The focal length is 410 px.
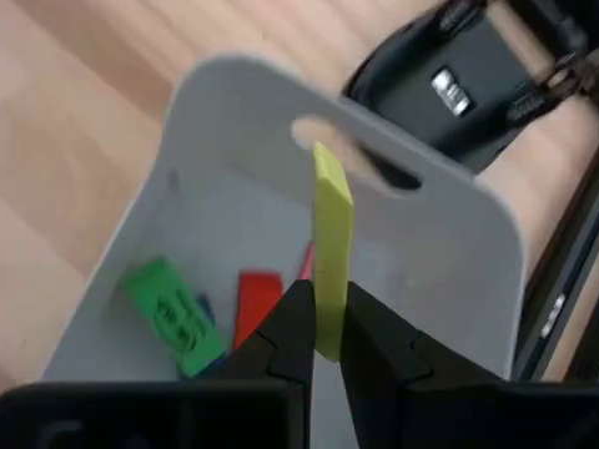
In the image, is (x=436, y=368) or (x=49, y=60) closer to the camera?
(x=436, y=368)

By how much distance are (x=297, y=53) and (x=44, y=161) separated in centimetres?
14.8

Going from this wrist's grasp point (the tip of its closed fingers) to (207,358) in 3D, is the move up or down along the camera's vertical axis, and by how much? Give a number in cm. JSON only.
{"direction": "down", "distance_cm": 3.6}

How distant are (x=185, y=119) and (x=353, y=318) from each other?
0.302 feet

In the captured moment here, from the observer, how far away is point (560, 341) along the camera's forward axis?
0.254m

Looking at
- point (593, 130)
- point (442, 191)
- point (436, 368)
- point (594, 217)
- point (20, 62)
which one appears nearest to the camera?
point (436, 368)

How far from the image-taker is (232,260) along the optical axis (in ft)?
0.636

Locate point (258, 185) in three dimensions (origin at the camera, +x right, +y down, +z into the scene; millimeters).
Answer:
(-21, -20, 206)

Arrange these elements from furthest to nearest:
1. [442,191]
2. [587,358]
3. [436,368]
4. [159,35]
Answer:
[587,358] → [159,35] → [442,191] → [436,368]

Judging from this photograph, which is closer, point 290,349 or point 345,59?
point 290,349

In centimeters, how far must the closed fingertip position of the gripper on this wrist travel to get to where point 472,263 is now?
8.2

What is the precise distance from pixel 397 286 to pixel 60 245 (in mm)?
161

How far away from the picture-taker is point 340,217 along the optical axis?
0.083 m

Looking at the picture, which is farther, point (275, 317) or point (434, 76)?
point (434, 76)

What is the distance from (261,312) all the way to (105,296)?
0.068 metres

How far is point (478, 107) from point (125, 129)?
0.215 meters

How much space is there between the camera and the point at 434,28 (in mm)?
263

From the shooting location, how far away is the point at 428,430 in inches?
2.18

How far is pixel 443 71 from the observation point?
261 mm

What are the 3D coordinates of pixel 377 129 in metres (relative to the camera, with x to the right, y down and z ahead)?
(0.028, -0.034, 0.145)

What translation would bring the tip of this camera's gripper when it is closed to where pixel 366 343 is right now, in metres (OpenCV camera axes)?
(0.004, 0.004, -0.031)

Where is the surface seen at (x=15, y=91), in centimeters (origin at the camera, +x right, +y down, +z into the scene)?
(-12.9, -6.0, 18.0)

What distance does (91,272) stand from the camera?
17.3 cm

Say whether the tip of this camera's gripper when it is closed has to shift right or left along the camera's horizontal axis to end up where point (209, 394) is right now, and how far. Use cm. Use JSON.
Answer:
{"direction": "left", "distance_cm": 1.7}

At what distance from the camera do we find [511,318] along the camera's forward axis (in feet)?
0.484

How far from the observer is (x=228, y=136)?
170 mm

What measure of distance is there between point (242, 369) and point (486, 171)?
0.832ft
